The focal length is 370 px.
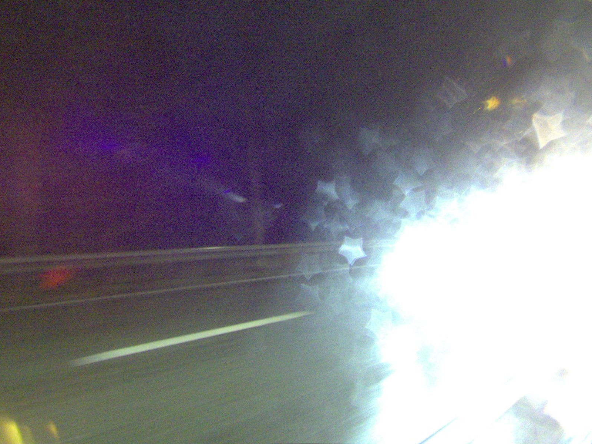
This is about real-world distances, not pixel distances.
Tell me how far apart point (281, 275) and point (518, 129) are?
28.2 metres

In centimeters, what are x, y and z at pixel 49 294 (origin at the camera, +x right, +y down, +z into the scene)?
(-495, 140, 759)

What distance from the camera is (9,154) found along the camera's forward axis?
10.4 meters

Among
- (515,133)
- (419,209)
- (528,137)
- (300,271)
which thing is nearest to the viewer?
(300,271)

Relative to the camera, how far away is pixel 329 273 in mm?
10661

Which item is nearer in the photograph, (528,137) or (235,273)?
(235,273)

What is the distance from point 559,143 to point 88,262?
3517 centimetres

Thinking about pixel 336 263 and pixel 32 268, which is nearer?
pixel 32 268

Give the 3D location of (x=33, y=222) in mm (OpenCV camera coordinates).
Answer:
(-7607, 7, 10974)

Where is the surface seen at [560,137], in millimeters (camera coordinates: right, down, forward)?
(18541, -5708, 24970)

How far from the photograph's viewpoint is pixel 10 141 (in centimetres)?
957

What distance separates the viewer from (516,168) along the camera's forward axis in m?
32.3

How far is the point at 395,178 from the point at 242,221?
69.4ft

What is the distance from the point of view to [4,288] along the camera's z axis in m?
7.69

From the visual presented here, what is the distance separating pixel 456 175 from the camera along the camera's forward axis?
58341 millimetres

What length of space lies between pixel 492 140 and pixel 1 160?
1275 inches

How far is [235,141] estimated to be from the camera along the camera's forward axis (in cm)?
2657

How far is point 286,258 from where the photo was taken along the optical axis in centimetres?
1357

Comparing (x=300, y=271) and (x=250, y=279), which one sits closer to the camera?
(x=250, y=279)

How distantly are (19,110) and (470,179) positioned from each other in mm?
59384

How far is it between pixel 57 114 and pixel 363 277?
879 cm

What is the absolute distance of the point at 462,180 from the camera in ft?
164

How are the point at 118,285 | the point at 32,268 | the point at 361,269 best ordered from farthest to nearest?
1. the point at 361,269
2. the point at 118,285
3. the point at 32,268
